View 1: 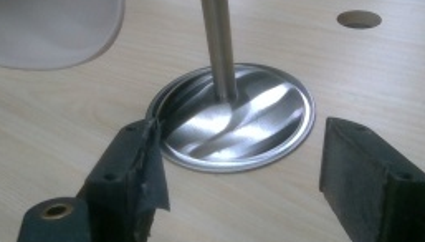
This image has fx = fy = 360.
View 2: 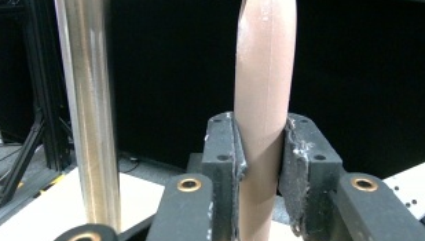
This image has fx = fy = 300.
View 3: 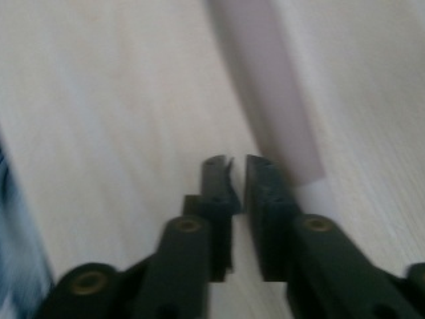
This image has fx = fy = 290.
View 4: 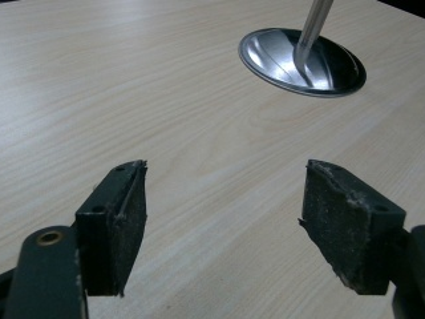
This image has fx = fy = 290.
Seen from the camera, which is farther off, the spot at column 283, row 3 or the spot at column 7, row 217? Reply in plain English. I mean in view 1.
The more distant is the spot at column 283, row 3.
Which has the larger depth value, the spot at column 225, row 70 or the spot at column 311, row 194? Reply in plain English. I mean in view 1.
I'd go with the spot at column 225, row 70.
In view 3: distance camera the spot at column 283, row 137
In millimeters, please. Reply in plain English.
Depth: 114mm.
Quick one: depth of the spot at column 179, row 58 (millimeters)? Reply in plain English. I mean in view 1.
Around 397mm.
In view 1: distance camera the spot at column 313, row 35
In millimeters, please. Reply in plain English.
It's 402mm away.
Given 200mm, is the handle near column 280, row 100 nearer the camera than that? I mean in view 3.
Yes
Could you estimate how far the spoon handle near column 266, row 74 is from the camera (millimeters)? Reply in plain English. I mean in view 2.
Somewhere near 88mm.
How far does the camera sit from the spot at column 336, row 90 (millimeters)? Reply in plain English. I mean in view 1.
The camera is 325mm from the spot at column 336, row 90.
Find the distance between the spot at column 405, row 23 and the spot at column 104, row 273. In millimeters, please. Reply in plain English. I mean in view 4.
Roughly 577mm.
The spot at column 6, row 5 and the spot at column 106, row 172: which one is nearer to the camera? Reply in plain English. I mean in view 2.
That would be the spot at column 106, row 172.
